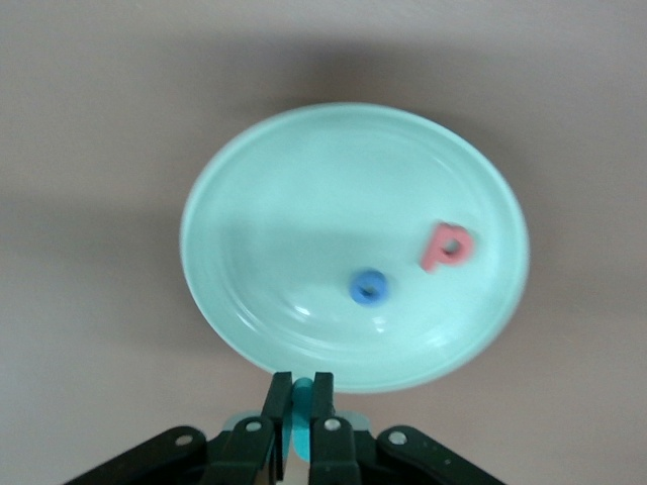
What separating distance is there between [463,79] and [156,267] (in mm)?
223

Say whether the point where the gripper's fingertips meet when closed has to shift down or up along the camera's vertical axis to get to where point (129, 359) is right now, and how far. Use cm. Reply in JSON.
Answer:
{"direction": "down", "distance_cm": 3.0}

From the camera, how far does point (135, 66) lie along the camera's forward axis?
20.2 cm

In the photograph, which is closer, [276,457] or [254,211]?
[276,457]

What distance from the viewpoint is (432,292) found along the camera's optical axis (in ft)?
0.83

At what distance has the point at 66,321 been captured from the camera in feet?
0.99

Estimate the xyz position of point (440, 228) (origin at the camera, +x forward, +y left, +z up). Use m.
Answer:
(0.231, -0.067, 0.011)

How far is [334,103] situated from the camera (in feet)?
0.67

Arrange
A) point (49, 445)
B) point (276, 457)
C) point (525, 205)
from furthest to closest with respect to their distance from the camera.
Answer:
point (49, 445) > point (525, 205) > point (276, 457)

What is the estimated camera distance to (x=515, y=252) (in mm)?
217

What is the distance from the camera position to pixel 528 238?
0.24 meters

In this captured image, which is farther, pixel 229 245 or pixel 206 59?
pixel 229 245

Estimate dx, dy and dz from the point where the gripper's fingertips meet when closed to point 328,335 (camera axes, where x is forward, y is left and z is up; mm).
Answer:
(116, -11, -1)

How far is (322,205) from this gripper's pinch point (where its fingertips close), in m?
0.11

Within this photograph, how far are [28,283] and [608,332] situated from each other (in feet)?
1.36

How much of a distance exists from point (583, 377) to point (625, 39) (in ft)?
0.76

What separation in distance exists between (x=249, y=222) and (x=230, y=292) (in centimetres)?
5.1

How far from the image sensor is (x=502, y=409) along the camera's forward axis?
31.9 centimetres

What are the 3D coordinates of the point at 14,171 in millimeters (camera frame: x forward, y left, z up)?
(238, 191, 46)

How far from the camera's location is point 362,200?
22.8cm

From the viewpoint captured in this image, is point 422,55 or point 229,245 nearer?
point 422,55

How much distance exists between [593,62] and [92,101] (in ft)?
0.85

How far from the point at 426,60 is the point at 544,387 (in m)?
0.26

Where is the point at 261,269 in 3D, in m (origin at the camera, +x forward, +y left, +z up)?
(0.256, 0.043, -0.015)

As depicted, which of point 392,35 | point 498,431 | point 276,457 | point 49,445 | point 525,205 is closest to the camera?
point 276,457

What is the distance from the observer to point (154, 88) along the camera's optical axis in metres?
0.21

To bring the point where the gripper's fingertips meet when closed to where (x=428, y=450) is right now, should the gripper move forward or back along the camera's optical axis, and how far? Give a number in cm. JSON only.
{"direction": "back", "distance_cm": 6.1}
